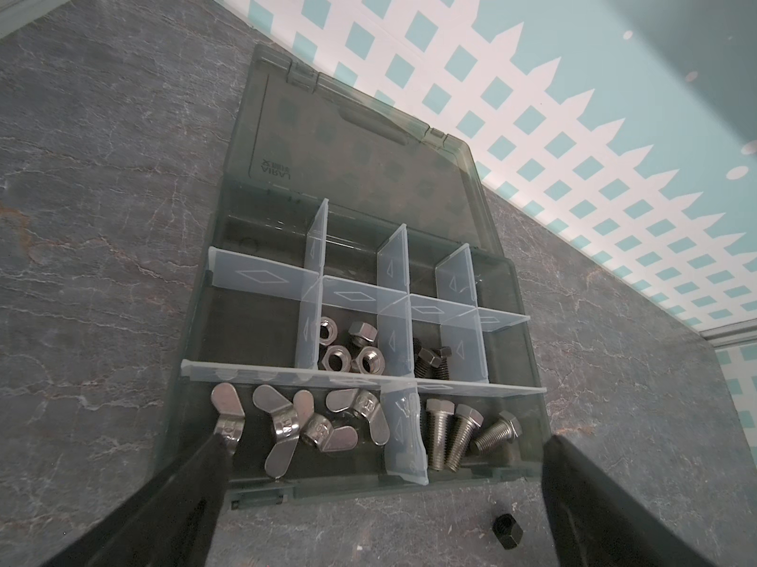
**Robot self-check: advance 11 centimeters in gripper direction; still short of the black nut at (x=509, y=532)?
A) No
B) Yes**
A) No

**Question for the scene: gripper goes 50 centimeters ahead in its facing direction — is the dark-grey organizer box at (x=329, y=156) still beyond it?
A) Yes
B) No**
B) No

**To center the gripper on the dark-grey organizer box, go left or right?
A) left
B) right**
A) left

